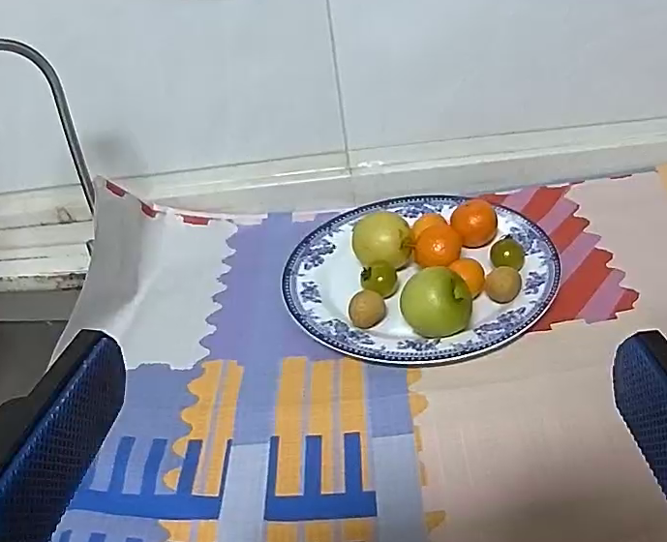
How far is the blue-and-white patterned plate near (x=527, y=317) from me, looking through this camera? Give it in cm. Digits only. 39.7
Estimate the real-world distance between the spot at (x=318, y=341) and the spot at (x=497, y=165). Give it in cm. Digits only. 25.6
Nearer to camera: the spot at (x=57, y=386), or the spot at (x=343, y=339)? spot at (x=57, y=386)
